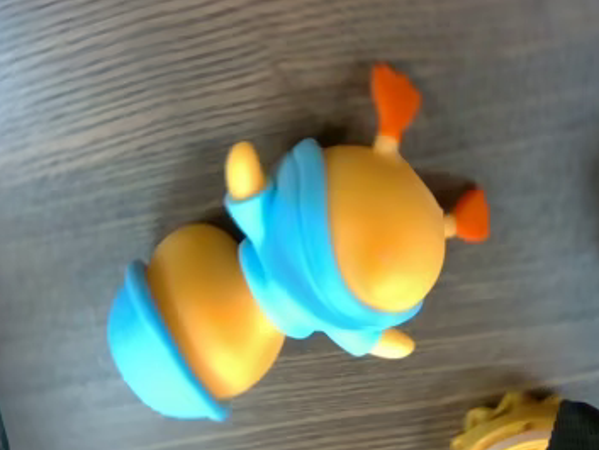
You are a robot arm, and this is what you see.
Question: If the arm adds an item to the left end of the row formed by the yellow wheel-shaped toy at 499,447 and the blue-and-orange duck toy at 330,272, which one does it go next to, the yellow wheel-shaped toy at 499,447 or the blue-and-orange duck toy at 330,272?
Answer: the blue-and-orange duck toy

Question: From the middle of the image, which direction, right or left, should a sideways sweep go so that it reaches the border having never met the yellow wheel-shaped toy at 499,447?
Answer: left

